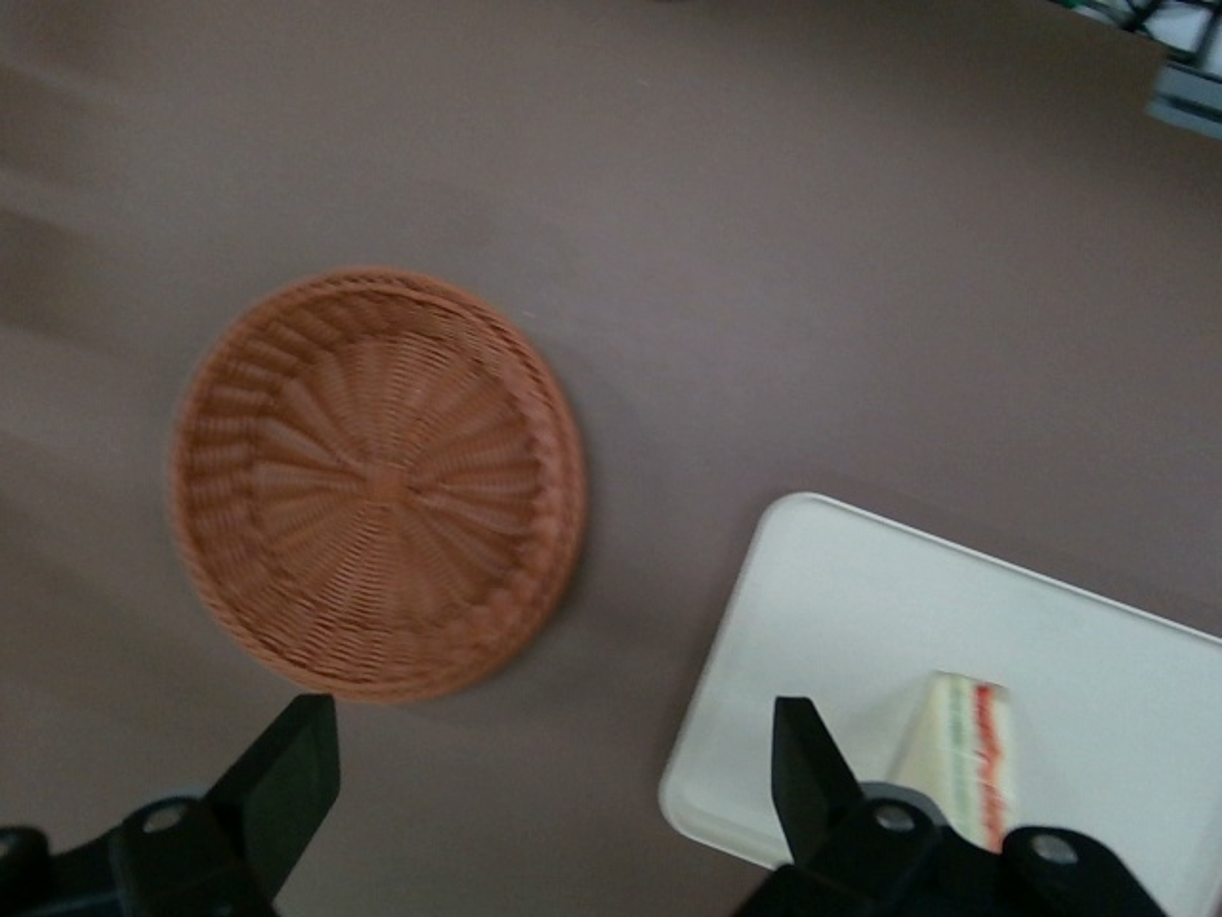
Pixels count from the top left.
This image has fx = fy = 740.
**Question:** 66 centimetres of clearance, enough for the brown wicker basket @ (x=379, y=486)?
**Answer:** Yes.

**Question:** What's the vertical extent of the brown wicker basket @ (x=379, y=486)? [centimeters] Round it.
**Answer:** I'd say 6 centimetres.

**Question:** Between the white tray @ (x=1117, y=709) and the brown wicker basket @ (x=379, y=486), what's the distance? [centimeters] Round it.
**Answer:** It's about 54 centimetres.

